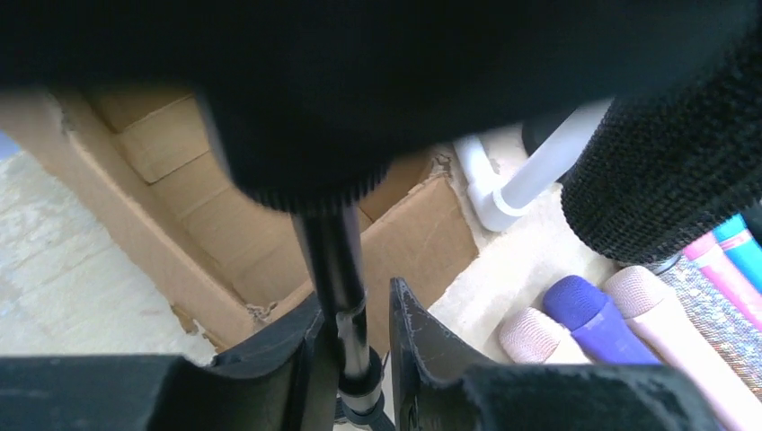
Prompt: How far does the white microphone at (643,296) sit to either side of the jaws?
Response: 8.7 in to the right

Prompt: Advance the TCP 6 in along its approach direction: would it remain short of the white microphone at (643,296)?
Response: no

Prompt: Could you tell me how far to the left or right the purple microphone at (580,307) is from the fingers?
Response: 6.3 in to the right

